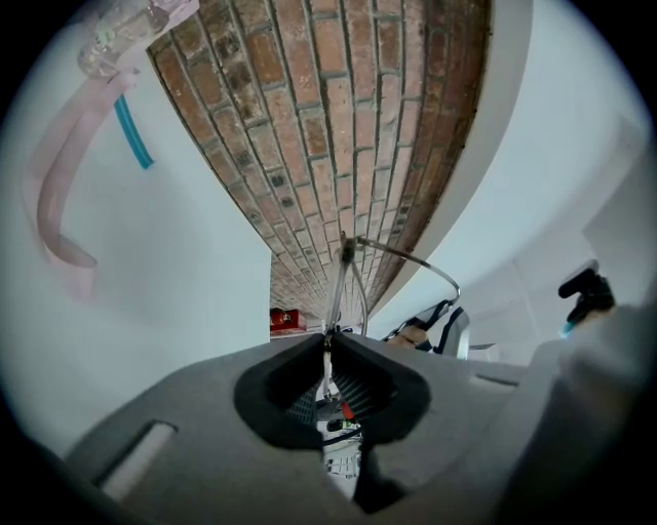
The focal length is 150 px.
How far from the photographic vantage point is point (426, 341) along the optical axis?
15.3 cm

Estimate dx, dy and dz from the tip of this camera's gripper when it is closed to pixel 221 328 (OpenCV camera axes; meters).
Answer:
(-0.249, 0.098, 0.181)

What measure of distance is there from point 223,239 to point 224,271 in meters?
0.08

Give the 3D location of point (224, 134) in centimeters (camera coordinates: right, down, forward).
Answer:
(-22.9, -27.8, 24.4)

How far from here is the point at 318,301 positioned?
1434 mm

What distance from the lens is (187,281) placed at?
228 mm

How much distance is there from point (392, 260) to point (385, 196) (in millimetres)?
589

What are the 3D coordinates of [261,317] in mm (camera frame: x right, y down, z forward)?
(-221, 185, 468)

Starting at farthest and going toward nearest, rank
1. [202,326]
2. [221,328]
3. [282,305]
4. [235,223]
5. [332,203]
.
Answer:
[282,305] > [332,203] > [235,223] > [221,328] > [202,326]

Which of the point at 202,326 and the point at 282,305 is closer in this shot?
the point at 202,326

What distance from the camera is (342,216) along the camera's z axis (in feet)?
1.80

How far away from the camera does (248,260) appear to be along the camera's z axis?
17.88 inches

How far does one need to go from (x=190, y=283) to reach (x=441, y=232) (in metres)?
0.80

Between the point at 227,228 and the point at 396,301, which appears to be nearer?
the point at 227,228

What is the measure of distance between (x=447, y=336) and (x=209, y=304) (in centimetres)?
39.9

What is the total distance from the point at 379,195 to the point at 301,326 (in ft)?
4.81

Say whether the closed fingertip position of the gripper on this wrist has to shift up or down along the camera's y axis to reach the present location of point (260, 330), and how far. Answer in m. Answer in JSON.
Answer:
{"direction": "down", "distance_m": 0.168}

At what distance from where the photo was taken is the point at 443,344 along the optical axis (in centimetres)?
12.4

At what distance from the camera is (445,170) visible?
415 millimetres

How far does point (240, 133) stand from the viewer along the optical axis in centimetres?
25.4

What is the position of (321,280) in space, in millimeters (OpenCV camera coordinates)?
(-46, 129, 1019)

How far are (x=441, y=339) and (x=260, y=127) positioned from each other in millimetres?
469

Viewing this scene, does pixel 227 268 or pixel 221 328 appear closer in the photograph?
pixel 221 328

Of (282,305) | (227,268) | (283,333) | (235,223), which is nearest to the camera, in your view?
(227,268)

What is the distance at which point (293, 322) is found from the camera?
56.47 inches

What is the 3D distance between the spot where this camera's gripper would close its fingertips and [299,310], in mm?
1555

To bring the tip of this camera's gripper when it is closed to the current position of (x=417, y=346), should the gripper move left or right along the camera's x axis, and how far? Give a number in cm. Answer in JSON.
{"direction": "right", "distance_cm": 9.4}
